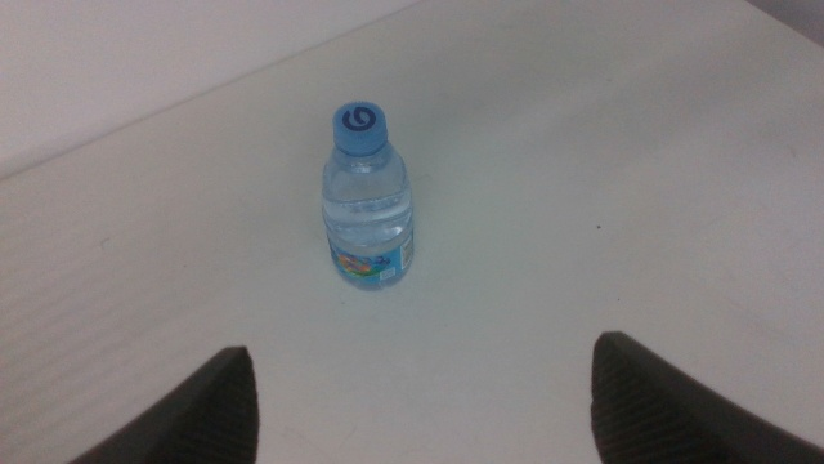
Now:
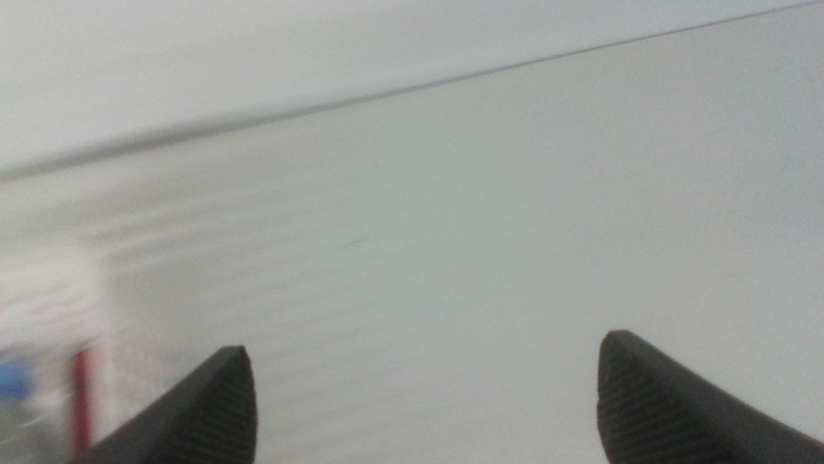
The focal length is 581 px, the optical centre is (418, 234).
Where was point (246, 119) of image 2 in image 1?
[1, 179]
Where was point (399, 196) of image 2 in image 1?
[149, 201]
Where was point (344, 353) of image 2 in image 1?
[111, 332]
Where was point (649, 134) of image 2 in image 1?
hidden
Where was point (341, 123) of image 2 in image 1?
[91, 162]
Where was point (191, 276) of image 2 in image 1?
out of view
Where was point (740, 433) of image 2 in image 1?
on the gripper
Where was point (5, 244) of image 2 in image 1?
out of view
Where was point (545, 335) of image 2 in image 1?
[290, 267]
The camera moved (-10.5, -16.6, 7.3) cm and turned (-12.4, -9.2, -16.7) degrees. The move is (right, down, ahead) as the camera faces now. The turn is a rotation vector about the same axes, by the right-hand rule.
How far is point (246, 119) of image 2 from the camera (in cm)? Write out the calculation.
Same point in image 1: (1, 179)
Lens distortion: small
Without the rotation = (1, 179) rotated by (12.4, 9.2, 16.7) degrees = (156, -43)
Disparity in y = -43 - 119 = -162 px
Pixels from centre = -43 - 234 = -277 px
Depth = (focal length * move down - pixels from centre * move ahead) / disparity = (581 * (-16.6) - (-277) * 7.3) / (-162) = (-9644.6 - (-2022.1)) / (-162) = -7622.5 / (-162) = 47.1 cm
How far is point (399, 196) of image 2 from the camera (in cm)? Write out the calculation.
Same point in image 1: (149, 201)
Lens distortion: small
Without the rotation = (149, 201) rotated by (12.4, 9.2, 16.7) degrees = (283, 15)
Disparity in y = 15 - 196 = -181 px
Pixels from centre = 15 - 234 = -219 px
Depth = (focal length * move down - pixels from centre * move ahead) / disparity = (581 * (-16.6) - (-219) * 7.3) / (-181) = (-9644.6 - (-1598.7)) / (-181) = -8045.9 / (-181) = 44.5 cm
